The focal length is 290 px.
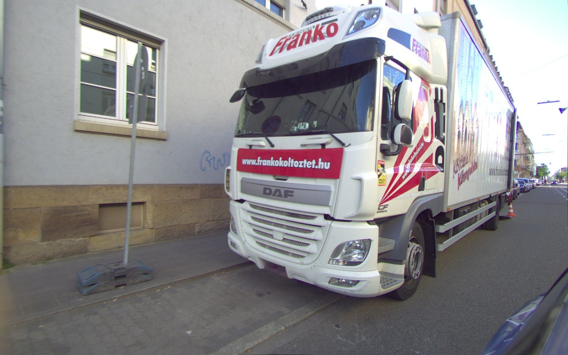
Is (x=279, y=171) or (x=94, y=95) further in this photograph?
(x=94, y=95)

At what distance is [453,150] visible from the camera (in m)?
4.39

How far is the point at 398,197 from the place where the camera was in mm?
3086

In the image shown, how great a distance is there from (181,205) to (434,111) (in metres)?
4.87

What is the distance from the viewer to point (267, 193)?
368cm

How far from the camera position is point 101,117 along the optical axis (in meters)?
5.20

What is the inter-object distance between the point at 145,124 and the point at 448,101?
5275mm

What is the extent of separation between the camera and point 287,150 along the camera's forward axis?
347cm

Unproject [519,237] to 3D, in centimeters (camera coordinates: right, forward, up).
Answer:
(617, 758, -158)

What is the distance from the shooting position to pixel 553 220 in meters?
10.8

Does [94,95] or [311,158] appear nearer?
[311,158]

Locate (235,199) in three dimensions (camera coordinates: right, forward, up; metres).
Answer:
(-0.63, 4.17, -0.35)

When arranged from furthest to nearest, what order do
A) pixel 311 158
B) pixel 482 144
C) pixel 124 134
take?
pixel 482 144, pixel 124 134, pixel 311 158

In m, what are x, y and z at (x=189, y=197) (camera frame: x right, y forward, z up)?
(-1.91, 6.17, -0.47)

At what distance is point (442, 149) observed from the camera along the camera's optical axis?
430 centimetres

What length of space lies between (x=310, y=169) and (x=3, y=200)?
13.8ft

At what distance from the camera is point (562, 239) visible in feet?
24.0

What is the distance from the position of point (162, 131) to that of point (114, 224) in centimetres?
186

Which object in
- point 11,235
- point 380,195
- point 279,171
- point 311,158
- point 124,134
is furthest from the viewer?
point 124,134

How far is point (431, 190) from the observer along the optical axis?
3.93 metres

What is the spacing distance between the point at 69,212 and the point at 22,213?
0.57m

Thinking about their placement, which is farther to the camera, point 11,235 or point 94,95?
point 94,95

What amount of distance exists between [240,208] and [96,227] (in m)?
2.70
